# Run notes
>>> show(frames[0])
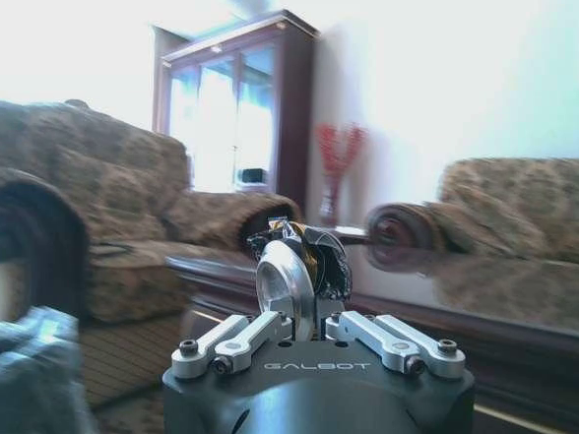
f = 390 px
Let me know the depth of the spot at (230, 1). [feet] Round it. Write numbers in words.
Eleven feet
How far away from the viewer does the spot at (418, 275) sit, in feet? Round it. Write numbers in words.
Two feet
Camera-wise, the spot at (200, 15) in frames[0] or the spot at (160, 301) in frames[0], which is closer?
The spot at (160, 301) in frames[0]
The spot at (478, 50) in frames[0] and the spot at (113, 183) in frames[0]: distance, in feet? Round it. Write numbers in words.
Seven feet
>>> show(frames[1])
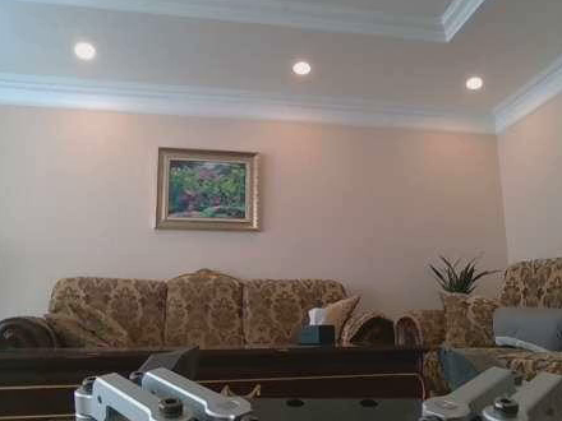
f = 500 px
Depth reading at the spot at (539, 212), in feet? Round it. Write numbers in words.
Thirteen feet
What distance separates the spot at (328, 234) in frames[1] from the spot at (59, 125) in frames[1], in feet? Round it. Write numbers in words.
Seven feet
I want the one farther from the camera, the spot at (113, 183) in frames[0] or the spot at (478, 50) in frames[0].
The spot at (478, 50) in frames[0]
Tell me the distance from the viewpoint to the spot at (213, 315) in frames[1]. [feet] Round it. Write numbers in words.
Eleven feet
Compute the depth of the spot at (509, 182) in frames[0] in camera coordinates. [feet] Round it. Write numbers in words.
Six feet
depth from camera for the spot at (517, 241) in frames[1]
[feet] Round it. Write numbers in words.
Thirteen feet
